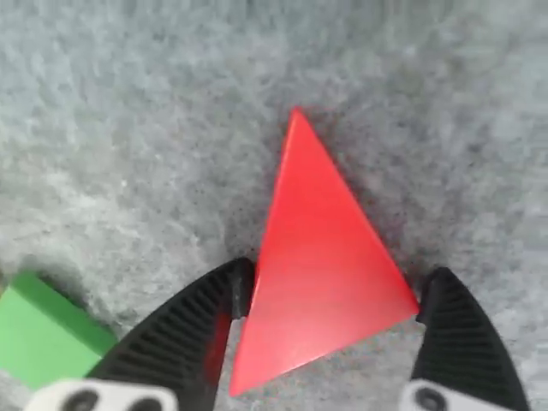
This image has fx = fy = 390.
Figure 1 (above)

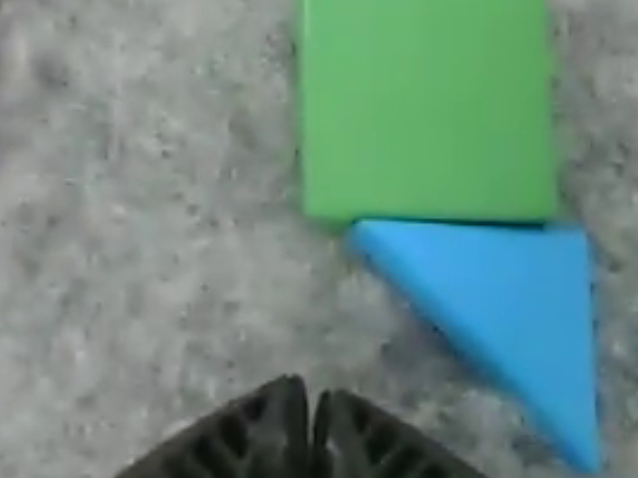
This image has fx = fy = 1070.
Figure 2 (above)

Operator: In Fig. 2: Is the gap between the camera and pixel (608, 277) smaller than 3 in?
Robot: No
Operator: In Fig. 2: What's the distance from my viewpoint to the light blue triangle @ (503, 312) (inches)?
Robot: Roughly 5.8 in from the viewpoint.
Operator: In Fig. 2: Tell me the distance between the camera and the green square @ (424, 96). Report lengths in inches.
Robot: I'd estimate 5.9 in.
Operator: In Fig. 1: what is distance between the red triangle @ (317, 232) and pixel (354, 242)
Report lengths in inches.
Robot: Roughly 0.4 in.
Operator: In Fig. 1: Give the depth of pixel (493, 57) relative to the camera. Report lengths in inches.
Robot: Depth: 3.2 in.
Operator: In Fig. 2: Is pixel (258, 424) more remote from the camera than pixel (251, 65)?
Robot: No
